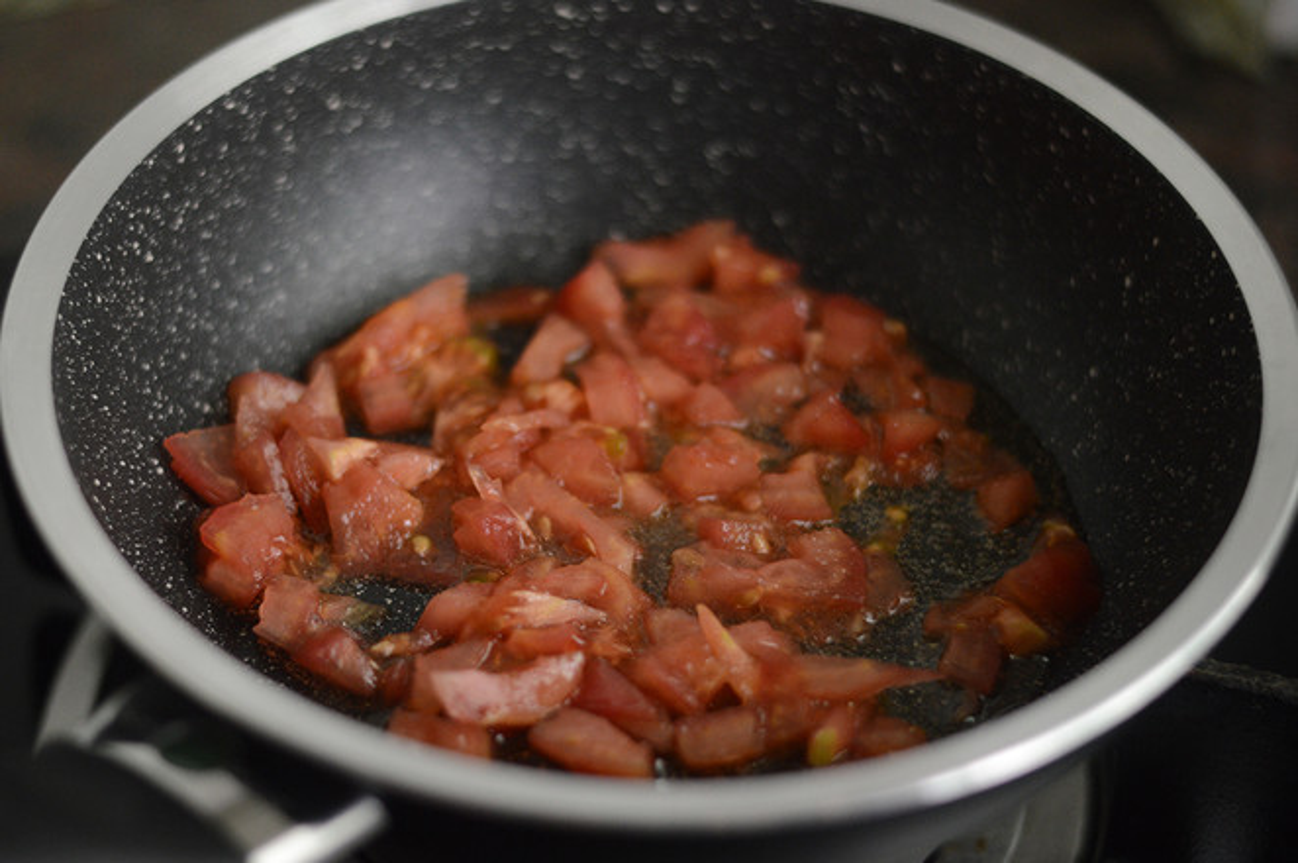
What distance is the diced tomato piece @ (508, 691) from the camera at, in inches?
~14.0in

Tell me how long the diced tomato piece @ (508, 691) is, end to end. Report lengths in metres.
~0.025m

